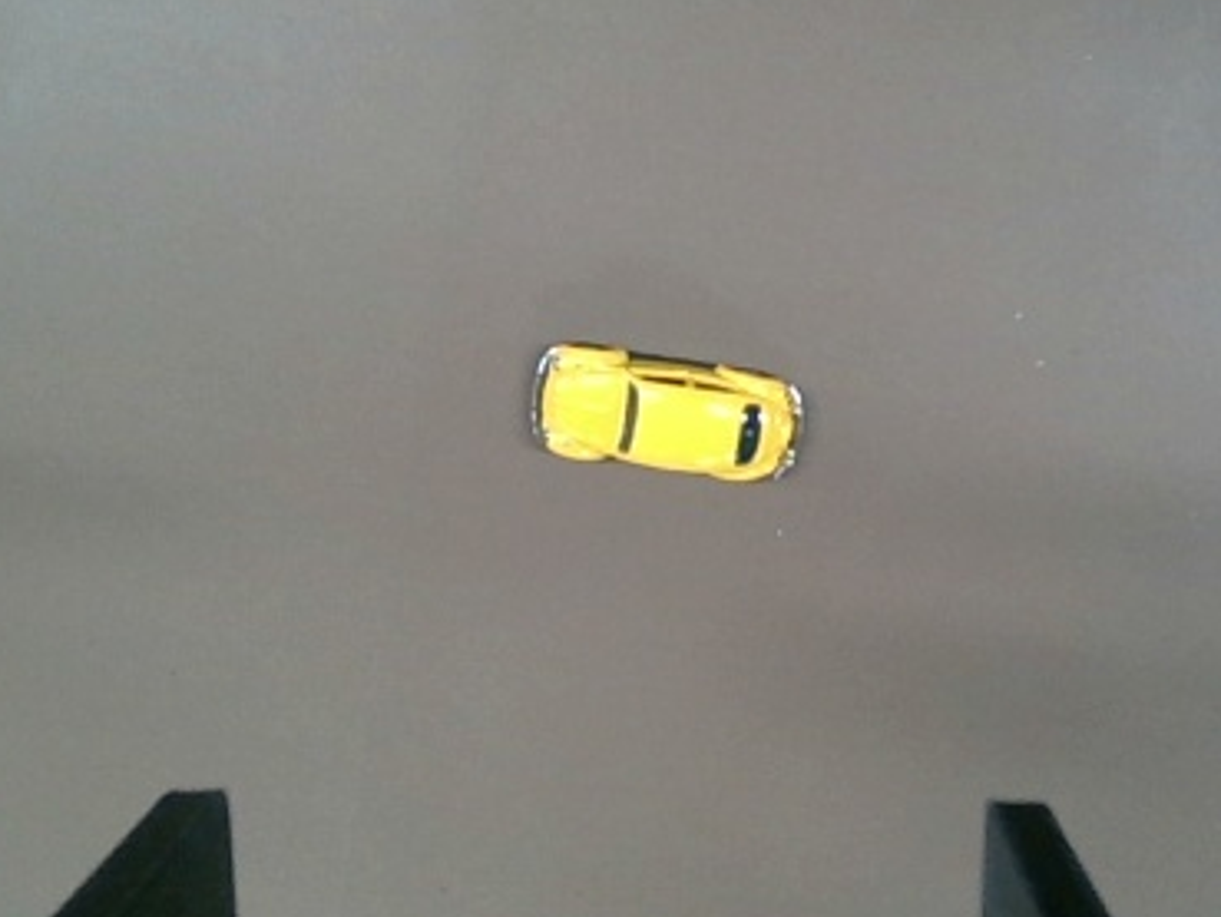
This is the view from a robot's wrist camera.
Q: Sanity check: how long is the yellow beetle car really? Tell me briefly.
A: 4.4 inches, roughly.
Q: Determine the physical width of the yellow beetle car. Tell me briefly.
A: 1.8 inches or so.
